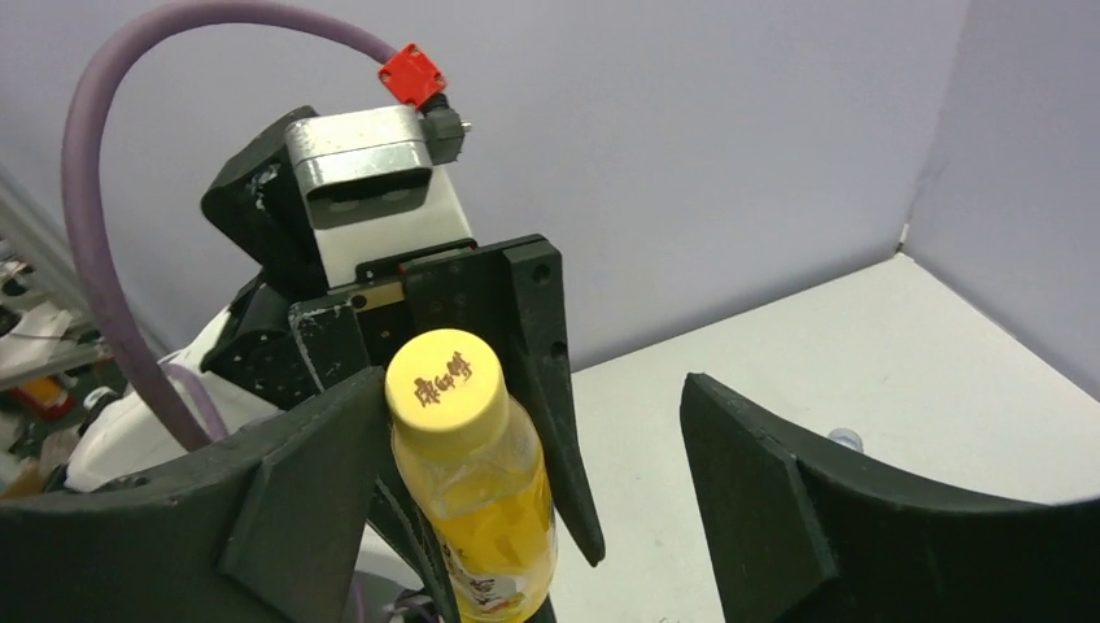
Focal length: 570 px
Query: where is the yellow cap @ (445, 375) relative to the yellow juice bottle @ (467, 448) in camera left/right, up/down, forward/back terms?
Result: Left: 0.5 centimeters, then up: 1.8 centimeters, then back: 0.1 centimeters
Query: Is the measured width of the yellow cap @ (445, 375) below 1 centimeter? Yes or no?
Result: No
